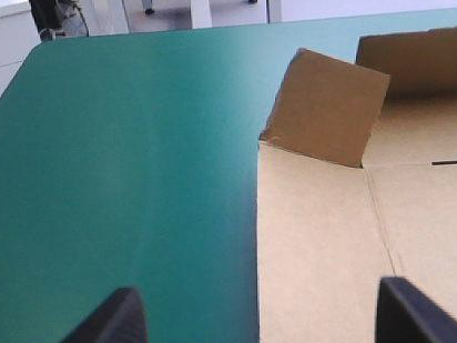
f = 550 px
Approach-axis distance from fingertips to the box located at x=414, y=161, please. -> 35.7 cm
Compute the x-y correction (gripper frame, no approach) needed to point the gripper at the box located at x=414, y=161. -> 14.4 cm to the right, 8.7 cm down
